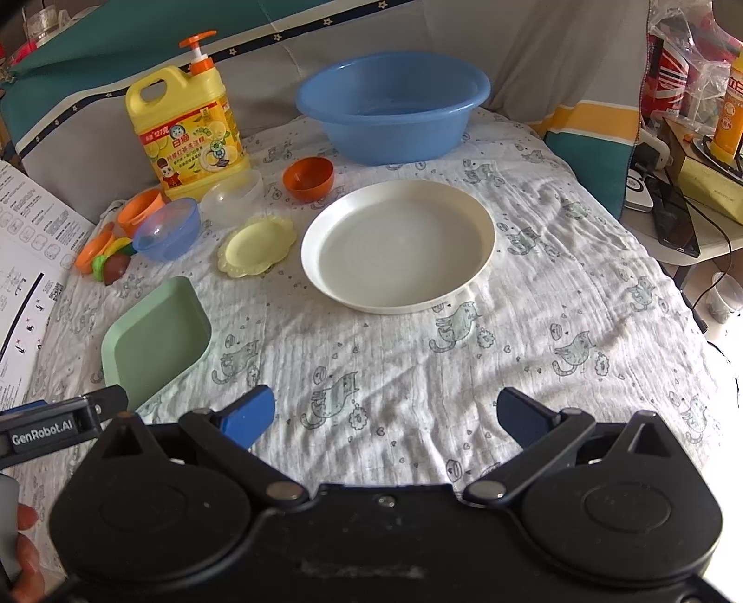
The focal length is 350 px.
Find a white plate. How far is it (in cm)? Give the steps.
Position in the image: (397, 246)
Endpoints: (300, 258), (495, 235)
Size in the image = √((495 − 300)² + (258 − 235)²) = 196 px
Physical size ≈ 18.7 cm
Distance = focal length × physical size / size in the image = 350 × 18.7 / 196 = 33.4 cm
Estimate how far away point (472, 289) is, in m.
0.291
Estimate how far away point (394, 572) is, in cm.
3.9
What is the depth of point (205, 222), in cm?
42.8
